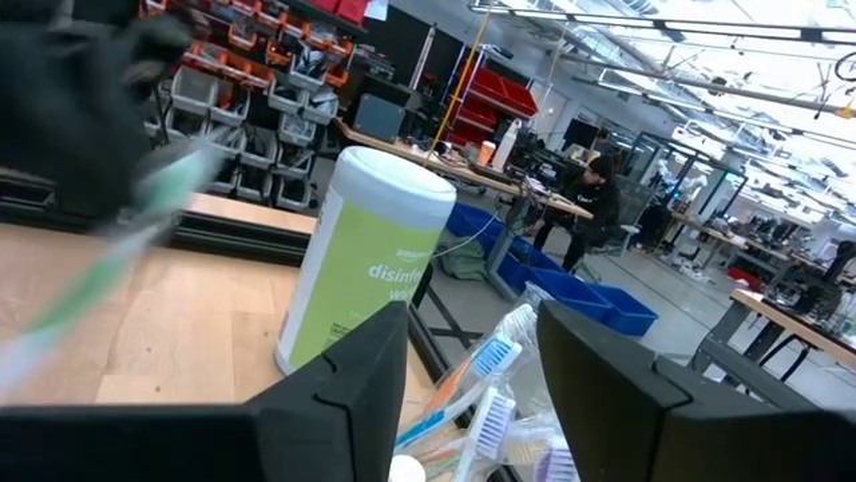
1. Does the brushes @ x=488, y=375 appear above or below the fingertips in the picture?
below
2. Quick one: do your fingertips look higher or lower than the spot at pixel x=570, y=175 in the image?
lower
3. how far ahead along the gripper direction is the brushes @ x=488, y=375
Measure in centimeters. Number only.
9.8
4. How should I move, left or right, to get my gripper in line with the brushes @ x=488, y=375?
right
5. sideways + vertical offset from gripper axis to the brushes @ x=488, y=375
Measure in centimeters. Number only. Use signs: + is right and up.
[2.1, -9.4]
